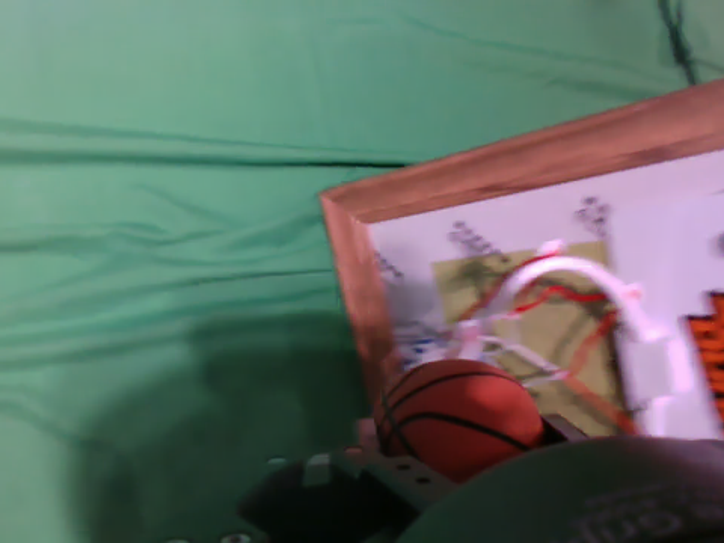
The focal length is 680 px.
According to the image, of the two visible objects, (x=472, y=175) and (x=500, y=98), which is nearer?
(x=472, y=175)

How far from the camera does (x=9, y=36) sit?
15.87 inches

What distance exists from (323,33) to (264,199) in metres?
0.122

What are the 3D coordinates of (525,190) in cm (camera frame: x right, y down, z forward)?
(8.8, -4.4, 37.2)

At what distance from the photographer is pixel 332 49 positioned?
0.474 m

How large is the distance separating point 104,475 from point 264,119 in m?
0.254

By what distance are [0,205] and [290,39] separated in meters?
0.213

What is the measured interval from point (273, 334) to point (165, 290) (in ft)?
0.259

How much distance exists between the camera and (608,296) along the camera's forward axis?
34.9 cm

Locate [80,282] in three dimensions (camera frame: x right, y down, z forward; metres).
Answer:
(-0.175, 0.007, 0.421)

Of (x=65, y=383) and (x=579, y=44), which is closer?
(x=65, y=383)

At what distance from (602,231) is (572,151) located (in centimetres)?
4.4

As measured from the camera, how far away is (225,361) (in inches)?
17.98

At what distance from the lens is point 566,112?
538mm

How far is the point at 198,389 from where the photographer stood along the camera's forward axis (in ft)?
1.480

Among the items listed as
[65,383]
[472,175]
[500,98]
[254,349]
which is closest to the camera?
[472,175]

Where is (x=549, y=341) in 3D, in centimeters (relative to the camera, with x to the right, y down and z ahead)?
(10.2, 3.8, 37.6)

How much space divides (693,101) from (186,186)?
0.965 ft

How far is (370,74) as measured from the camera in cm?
48.4

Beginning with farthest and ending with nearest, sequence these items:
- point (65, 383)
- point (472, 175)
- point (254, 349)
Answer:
1. point (254, 349)
2. point (65, 383)
3. point (472, 175)

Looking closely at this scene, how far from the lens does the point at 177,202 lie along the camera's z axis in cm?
44.1

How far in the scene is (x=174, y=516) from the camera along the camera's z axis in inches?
17.69
